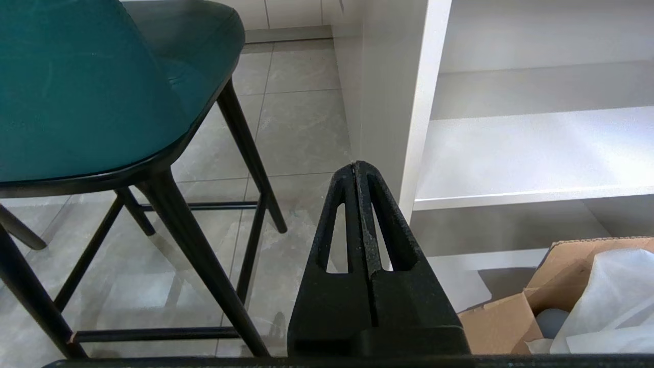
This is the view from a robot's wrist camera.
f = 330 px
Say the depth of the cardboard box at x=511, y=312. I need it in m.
~0.549 m.

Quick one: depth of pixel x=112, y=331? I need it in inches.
~25.2 in.

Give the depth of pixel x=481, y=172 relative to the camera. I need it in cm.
~42.9 cm.

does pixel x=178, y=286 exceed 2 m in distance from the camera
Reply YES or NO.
NO.

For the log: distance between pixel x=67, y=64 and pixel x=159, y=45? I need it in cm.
~15.9 cm.

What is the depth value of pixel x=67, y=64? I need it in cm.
~25.1 cm.

